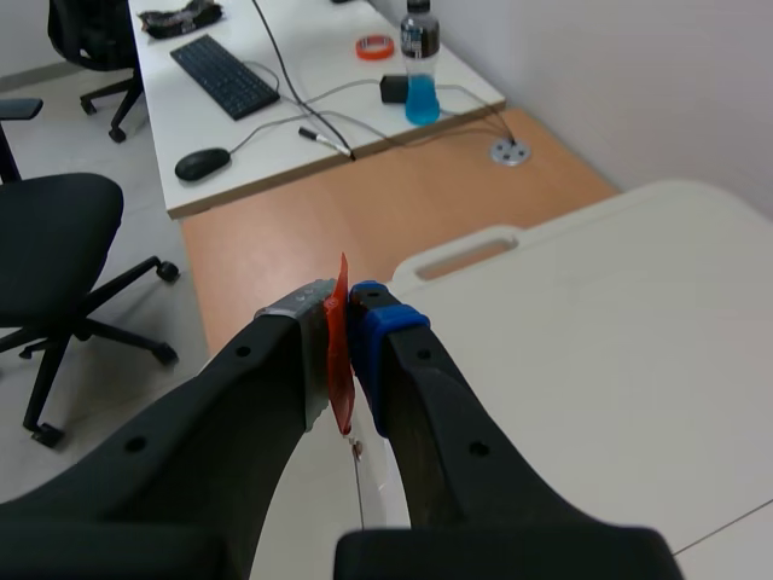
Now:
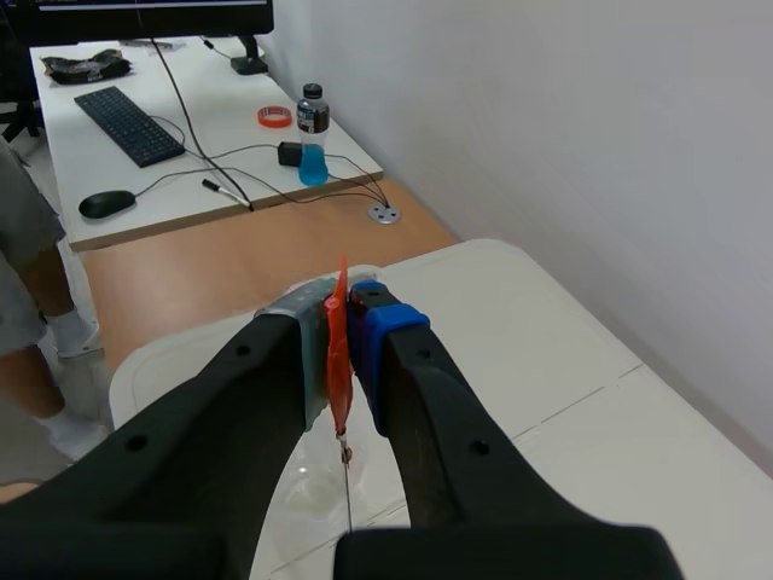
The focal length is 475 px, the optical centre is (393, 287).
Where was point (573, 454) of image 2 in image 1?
out of view
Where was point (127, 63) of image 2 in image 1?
[218, 7]
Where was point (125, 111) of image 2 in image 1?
[218, 60]
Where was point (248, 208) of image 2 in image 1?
[349, 157]
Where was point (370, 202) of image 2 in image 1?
[492, 139]
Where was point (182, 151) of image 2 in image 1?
[277, 98]
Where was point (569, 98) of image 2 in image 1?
out of view
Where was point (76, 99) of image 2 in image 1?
[172, 53]
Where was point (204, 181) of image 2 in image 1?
[301, 130]
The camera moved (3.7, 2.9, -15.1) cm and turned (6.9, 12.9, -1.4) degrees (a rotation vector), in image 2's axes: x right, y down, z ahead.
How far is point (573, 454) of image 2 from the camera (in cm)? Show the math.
In image 1: out of view, so can't triangulate
Estimated depth ≈ 48.0 cm
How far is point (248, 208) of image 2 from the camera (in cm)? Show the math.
In image 1: (349, 157)
Lens distortion: small
Without the rotation = (349, 157) rotated by (-6.9, -12.9, 1.4) degrees = (242, 210)
Parallax in x = 242 - 248 = -6 px, too small to triangulate
Estimated depth ≈ 103.7 cm
